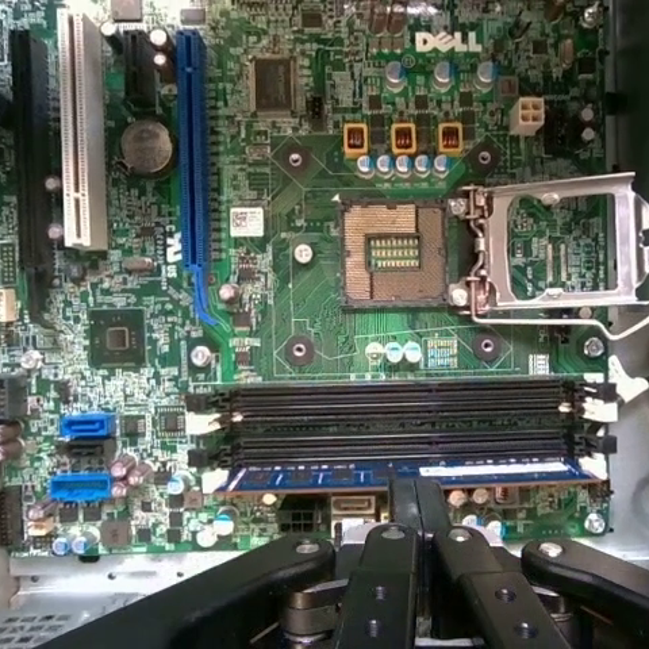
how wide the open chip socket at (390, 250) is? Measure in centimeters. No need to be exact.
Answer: 4 centimeters
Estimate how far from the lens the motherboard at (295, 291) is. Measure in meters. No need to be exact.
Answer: 0.21 meters
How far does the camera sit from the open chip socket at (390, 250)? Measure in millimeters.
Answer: 211 millimeters
